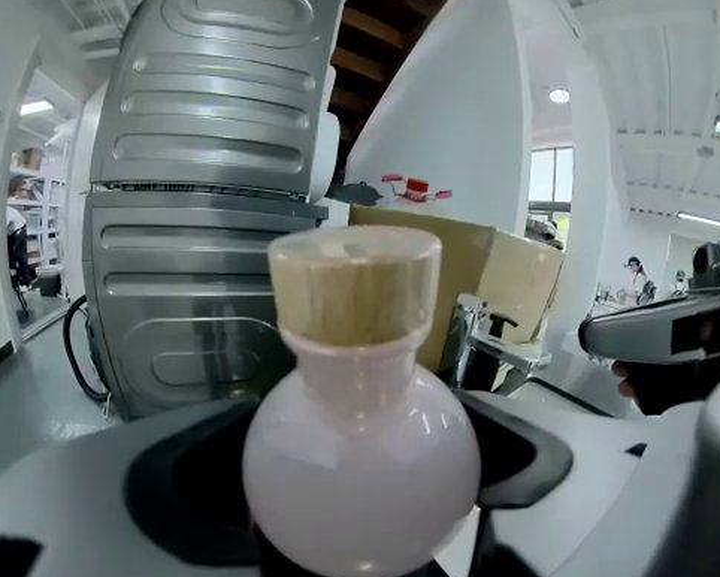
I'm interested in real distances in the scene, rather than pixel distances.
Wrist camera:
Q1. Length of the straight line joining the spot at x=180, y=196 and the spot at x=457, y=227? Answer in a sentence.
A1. As the crow flies, the spot at x=180, y=196 to the spot at x=457, y=227 is 542 millimetres.

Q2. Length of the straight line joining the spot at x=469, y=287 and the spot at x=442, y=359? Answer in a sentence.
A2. As the crow flies, the spot at x=469, y=287 to the spot at x=442, y=359 is 142 millimetres.

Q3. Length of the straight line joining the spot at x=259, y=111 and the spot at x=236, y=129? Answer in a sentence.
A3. As the crow flies, the spot at x=259, y=111 to the spot at x=236, y=129 is 60 millimetres.

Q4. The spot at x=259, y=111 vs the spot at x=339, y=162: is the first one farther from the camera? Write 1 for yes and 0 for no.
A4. 0

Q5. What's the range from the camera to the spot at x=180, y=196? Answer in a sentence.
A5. The distance from the camera to the spot at x=180, y=196 comes out to 342 millimetres.

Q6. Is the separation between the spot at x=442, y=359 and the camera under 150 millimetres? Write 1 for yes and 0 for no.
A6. 0

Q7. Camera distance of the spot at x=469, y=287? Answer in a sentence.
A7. Relative to the camera, the spot at x=469, y=287 sits at a depth of 400 millimetres.

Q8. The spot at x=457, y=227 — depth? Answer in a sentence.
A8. In camera coordinates, the spot at x=457, y=227 has a depth of 413 millimetres.

